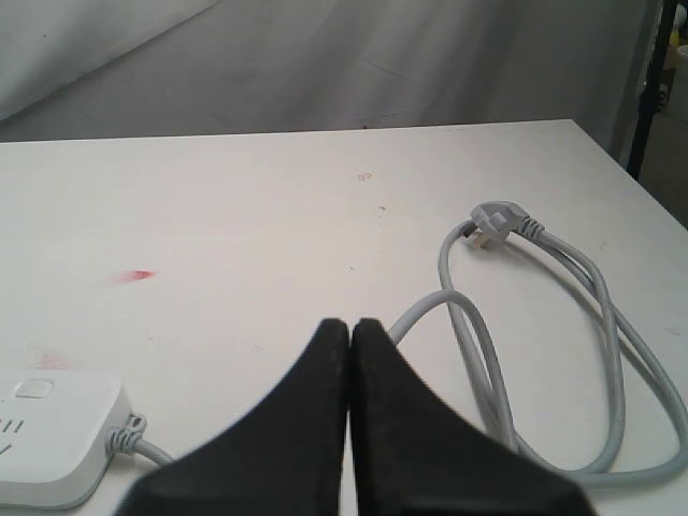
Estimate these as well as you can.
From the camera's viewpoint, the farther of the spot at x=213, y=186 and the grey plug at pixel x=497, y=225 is the spot at x=213, y=186.
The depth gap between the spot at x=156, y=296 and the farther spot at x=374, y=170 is 18 centimeters.
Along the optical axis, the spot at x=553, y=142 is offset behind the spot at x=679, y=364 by 29 centimeters.
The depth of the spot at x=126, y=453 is 30 centimeters.
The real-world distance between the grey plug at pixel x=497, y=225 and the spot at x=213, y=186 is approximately 30 centimeters.
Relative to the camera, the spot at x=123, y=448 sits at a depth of 29 centimeters.
